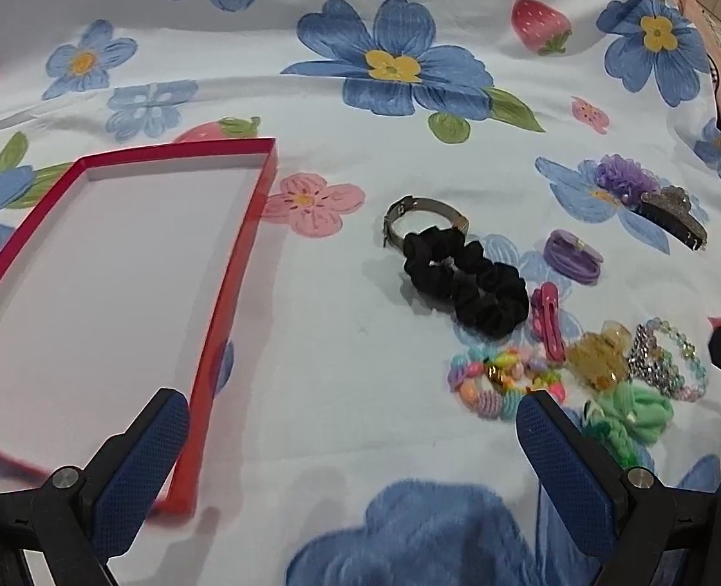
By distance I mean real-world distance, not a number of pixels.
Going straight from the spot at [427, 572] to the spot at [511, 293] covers 172 mm.
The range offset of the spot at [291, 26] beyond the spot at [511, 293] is 203 mm.
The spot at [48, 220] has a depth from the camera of 270 mm.
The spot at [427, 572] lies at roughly 129 mm from the camera.
